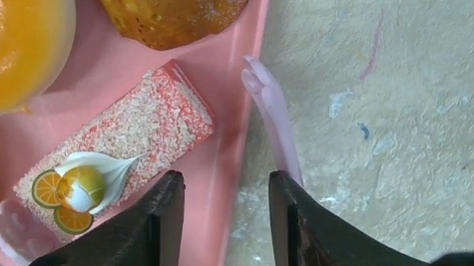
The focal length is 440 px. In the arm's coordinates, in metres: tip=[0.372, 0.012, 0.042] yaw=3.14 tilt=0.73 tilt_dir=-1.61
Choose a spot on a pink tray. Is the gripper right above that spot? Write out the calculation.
Pink tray: at (109, 64)
Where the gripper would land: (224, 163)
Offset right in the picture ≈ -0.044 m
Offset up in the picture ≈ 0.039 m
Picture right, in the arm's axes = (cos(yaw), sin(yaw)) = (cos(3.14), sin(3.14)) = (-1.000, 0.002)
Picture up, in the arm's axes = (-sin(yaw), cos(yaw)) = (-0.002, -1.000)
Move = offset right × picture right + offset up × picture up = -0.044 × (-1.000, 0.002) + 0.039 × (-0.002, -1.000) = (0.044, -0.039) m
Target = tip + move = (0.372, 0.012) + (0.044, -0.039) = (0.416, -0.027) m
Distance to move = √(0.044² + (-0.039)²) = 0.059 m
Lined up (within 0.02 m)? 0.059 ≥ 0.02, so no
